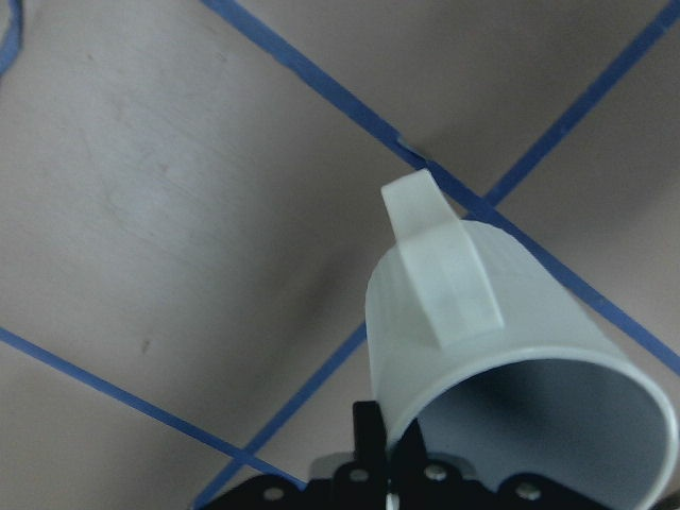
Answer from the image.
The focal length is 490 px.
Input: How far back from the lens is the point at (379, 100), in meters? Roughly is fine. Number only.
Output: 0.24
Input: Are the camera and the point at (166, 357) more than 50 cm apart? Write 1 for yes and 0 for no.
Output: 0
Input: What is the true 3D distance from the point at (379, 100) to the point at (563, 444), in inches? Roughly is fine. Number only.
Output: 7
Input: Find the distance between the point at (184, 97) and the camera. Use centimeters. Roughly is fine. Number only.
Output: 24
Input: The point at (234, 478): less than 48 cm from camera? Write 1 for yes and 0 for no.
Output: 1
